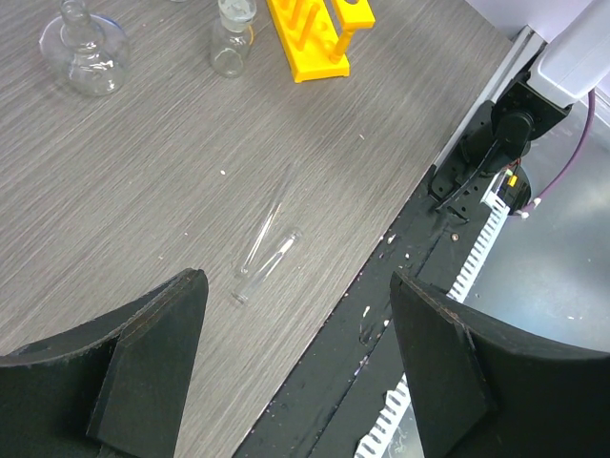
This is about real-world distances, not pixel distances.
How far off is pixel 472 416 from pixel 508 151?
1.442 ft

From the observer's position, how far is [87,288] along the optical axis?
1.139 ft

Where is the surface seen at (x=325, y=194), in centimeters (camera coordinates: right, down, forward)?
(2.3, -4.4, 44.5)

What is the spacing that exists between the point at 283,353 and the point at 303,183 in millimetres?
191

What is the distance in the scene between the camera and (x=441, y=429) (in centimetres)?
9.5

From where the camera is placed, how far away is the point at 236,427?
351 mm

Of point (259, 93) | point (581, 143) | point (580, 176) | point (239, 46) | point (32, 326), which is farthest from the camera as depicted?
point (580, 176)

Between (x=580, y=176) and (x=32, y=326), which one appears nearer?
(x=32, y=326)

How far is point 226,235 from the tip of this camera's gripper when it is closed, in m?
0.262

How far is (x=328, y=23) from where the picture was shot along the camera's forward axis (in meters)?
0.497

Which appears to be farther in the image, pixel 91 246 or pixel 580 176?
pixel 580 176

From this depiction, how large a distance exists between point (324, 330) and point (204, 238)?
0.160m

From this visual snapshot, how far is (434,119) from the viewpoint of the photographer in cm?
52.6

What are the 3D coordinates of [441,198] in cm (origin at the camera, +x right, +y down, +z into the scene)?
(17.6, -4.1, 48.4)

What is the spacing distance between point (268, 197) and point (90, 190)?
18.1cm

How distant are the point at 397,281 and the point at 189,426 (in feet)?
0.963

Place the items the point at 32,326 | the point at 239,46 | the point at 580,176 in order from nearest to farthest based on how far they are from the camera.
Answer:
the point at 32,326 < the point at 239,46 < the point at 580,176

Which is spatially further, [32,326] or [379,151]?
[379,151]

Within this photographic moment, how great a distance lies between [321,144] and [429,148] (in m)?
0.156

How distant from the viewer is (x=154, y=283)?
0.365m

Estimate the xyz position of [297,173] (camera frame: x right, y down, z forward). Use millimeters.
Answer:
(-10, -68, 442)

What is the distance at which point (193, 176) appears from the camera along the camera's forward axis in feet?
1.327

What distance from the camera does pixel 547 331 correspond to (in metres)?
0.482

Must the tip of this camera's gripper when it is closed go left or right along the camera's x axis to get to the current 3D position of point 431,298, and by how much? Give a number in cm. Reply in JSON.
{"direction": "right", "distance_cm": 4.0}

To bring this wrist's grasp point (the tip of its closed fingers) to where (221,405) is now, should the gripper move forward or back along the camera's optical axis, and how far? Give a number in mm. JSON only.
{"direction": "forward", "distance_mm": 204}

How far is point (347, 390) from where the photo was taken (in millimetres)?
390

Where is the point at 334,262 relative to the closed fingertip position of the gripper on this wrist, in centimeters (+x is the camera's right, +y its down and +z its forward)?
(3.5, 1.8, 27.5)
